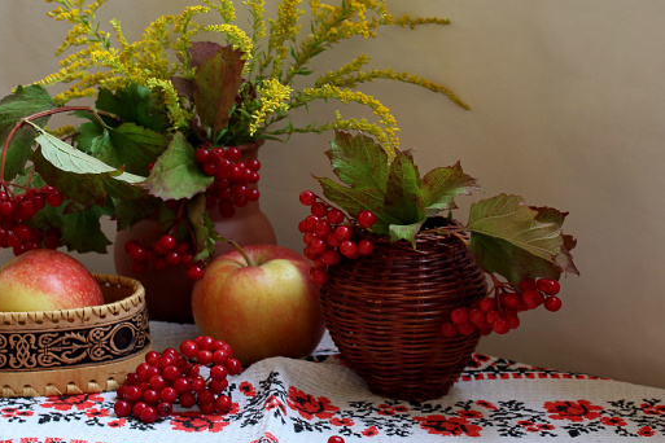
Input: gripper aperture needed for the clay vase?
Output: 10.2 cm.
Input: So how long's the red berry cluster near (179,381)?
Output: 7.9 cm.
Input: What distance separates the carved wooden bowl from the camera?
Output: 75.6 cm.
Input: Say which is more distant from the camera: the red apple near (38,284) or the clay vase.
Output: The clay vase.
